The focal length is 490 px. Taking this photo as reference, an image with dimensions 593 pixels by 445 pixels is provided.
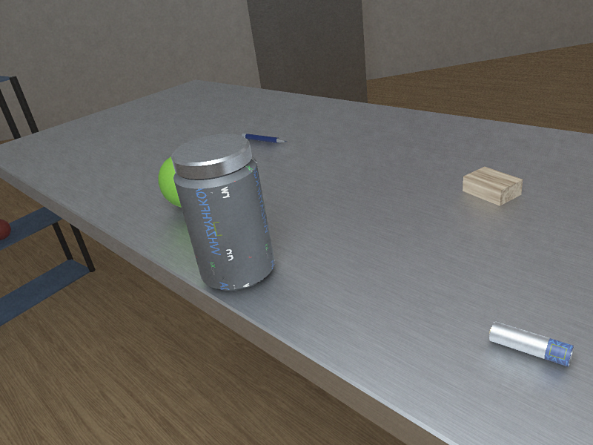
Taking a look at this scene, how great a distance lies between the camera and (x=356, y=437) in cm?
109.1

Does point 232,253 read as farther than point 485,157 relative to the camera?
No

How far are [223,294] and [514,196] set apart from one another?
0.32 meters

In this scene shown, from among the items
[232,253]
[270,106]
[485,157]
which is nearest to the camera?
[232,253]

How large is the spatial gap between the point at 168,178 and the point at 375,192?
23.7 centimetres

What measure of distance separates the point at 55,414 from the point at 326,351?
46.26 inches

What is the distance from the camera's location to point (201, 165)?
1.229 ft

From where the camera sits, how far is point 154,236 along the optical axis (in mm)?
544

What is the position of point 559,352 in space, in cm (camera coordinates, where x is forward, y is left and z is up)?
(31.6, -16.9, -8.4)

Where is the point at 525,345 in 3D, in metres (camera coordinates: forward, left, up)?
(0.328, -0.153, -0.082)

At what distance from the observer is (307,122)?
810mm

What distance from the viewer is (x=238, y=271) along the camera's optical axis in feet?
1.38

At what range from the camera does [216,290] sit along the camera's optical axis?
44.3cm

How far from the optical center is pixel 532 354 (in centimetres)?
32.8

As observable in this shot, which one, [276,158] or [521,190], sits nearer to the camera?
[521,190]

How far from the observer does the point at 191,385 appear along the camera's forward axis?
1285mm

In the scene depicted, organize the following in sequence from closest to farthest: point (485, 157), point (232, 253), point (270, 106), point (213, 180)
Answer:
1. point (213, 180)
2. point (232, 253)
3. point (485, 157)
4. point (270, 106)

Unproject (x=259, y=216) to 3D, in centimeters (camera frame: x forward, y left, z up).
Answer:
(41.5, 3.2, 0.5)

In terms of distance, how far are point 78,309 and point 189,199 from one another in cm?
143.5

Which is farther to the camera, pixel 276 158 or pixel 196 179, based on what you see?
pixel 276 158

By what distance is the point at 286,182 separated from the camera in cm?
62.0

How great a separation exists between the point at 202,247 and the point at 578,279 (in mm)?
306
